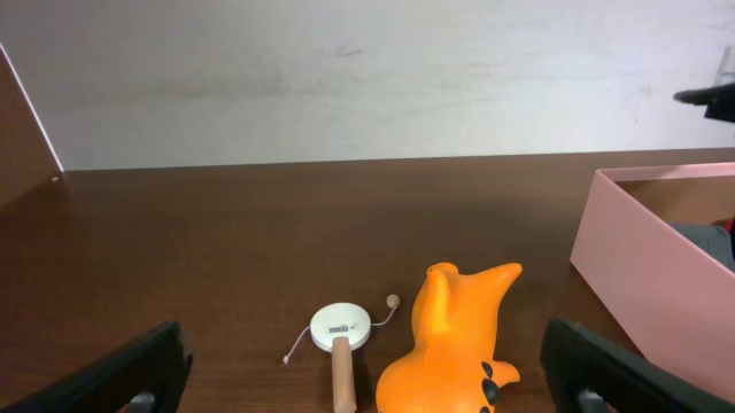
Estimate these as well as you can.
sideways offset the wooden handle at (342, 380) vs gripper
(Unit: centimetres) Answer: left: 1.7cm
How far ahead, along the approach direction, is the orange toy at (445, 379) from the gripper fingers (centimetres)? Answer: 7.3cm
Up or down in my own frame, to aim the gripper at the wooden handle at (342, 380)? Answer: down
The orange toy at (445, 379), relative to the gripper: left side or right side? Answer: right
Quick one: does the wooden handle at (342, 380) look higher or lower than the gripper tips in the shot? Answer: lower
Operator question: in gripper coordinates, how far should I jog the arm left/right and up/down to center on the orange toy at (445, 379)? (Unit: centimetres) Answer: right: 4.3cm, then down: 10.4cm
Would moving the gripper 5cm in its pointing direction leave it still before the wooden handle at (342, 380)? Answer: yes
